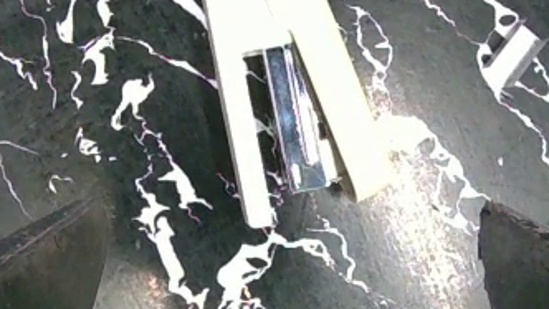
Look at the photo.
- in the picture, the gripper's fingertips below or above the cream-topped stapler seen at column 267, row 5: below
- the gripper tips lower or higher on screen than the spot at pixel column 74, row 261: higher
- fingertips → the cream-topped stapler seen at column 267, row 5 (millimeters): 96
